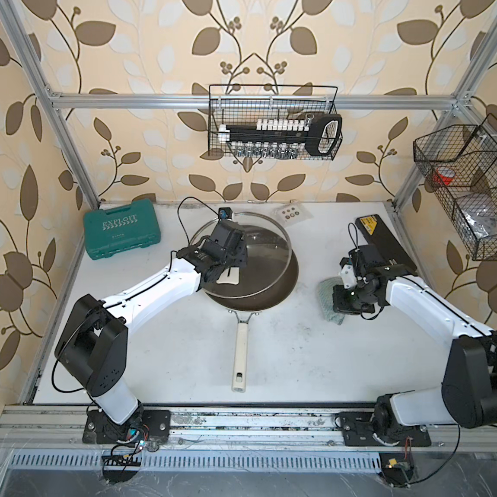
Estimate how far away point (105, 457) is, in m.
0.727
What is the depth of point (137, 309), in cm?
48.7
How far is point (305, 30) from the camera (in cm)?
80.9
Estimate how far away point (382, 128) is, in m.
1.016
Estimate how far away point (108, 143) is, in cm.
106.3
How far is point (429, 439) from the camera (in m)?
0.735
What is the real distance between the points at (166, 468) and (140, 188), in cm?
88.0
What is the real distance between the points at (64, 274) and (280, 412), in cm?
80.3
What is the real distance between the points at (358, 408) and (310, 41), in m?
0.939
